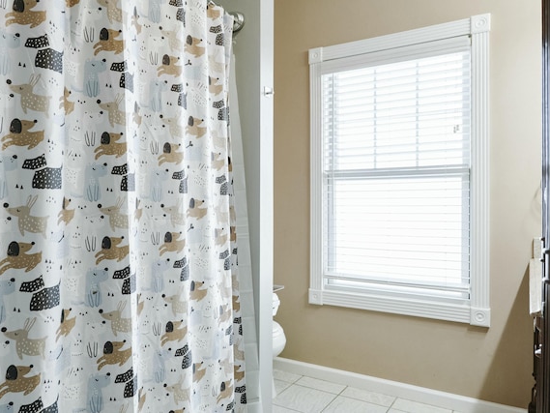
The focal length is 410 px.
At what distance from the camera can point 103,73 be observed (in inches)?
42.0

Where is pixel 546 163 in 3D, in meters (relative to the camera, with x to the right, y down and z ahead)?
(0.30, -0.05, 0.45)

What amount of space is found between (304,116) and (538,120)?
1.39 meters

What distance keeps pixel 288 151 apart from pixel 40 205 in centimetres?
220

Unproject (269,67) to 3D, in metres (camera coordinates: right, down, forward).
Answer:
(-0.03, -0.60, 1.77)

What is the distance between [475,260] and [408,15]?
1.53 meters

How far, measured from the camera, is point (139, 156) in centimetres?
123

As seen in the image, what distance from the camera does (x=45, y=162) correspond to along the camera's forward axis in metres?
0.90

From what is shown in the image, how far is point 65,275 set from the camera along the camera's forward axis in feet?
3.32

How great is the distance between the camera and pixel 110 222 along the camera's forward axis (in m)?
1.06

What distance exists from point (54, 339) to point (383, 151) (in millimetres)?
2188

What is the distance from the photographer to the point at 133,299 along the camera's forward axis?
1098 millimetres

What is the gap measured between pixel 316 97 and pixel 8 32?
217 cm

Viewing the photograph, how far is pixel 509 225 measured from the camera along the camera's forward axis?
2.25m

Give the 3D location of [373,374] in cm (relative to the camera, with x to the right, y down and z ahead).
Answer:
(63, 108, 263)

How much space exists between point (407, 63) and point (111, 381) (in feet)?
7.74

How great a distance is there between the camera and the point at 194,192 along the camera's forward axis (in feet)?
4.59

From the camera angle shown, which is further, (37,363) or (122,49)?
(122,49)

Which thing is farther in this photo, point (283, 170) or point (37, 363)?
point (283, 170)

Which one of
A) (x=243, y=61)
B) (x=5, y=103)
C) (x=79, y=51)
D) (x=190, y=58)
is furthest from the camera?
(x=243, y=61)

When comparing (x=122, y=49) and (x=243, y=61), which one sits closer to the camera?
(x=122, y=49)

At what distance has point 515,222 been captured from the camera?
7.35ft

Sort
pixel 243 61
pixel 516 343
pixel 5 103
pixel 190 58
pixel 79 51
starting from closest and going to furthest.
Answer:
pixel 5 103 → pixel 79 51 → pixel 190 58 → pixel 243 61 → pixel 516 343
